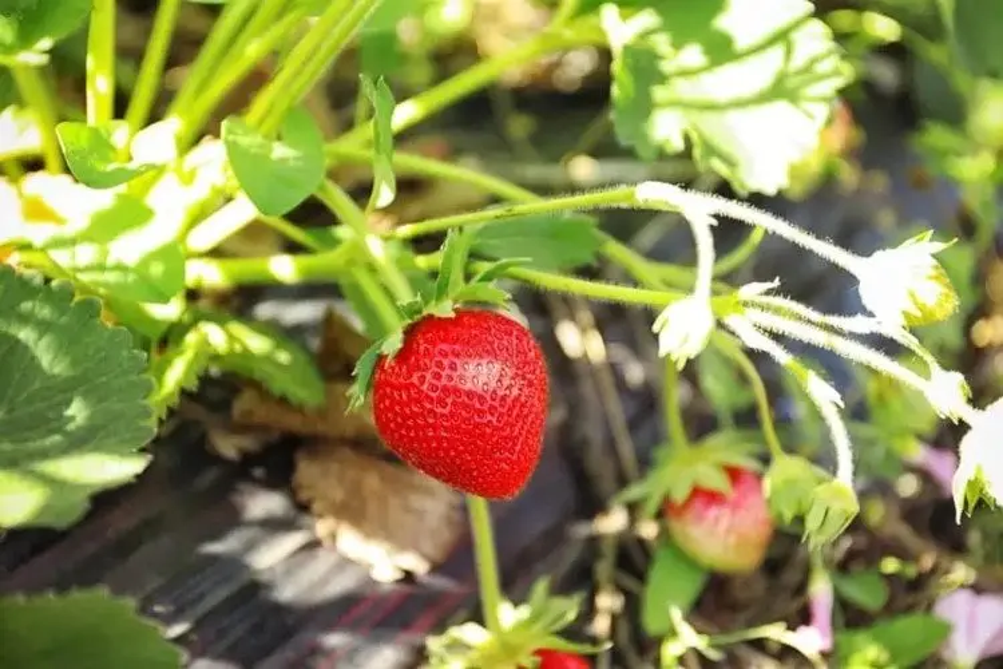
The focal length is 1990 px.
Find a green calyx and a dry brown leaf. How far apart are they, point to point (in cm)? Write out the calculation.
Green calyx: pixel (435, 305), depth ≈ 32.6 cm
Dry brown leaf: pixel (377, 510), depth ≈ 39.0 cm
Gap across the image ≈ 4.1 cm
Depth gap = 39.0 - 32.6 = 6.4 cm
Distance = sqrt(gap across the image^2 + depth gap^2) = sqrt(4.1^2 + 6.4^2) = 7.6 cm
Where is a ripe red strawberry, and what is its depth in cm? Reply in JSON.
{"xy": [466, 402], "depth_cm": 32.1}
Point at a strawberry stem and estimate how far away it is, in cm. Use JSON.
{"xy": [486, 561], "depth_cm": 35.8}
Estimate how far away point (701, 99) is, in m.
0.389
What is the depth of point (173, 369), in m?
0.356
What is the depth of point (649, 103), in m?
0.387
